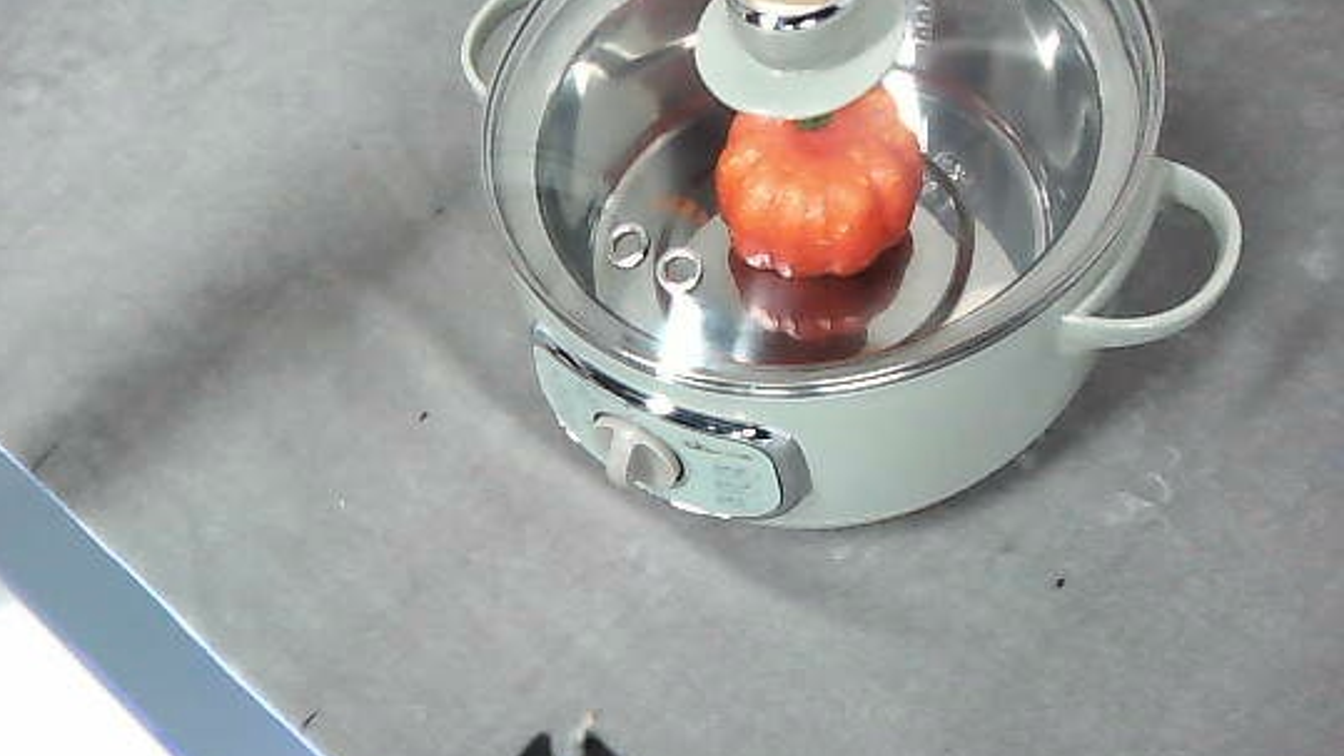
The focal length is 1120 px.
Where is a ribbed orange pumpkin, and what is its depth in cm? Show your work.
Position in the image: (819, 180)
Edges: (718, 210), (924, 170)
Size in the image = sqrt((924 - 718)**2 + (210 - 170)**2) = 210 px
Real size ~ 8.2 cm
Distance from the camera = focal length * real size / size in the image = 1120 * 8.2 / 210 = 43.7 cm
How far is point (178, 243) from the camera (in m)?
0.63
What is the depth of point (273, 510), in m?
0.55
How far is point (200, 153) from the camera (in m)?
0.65
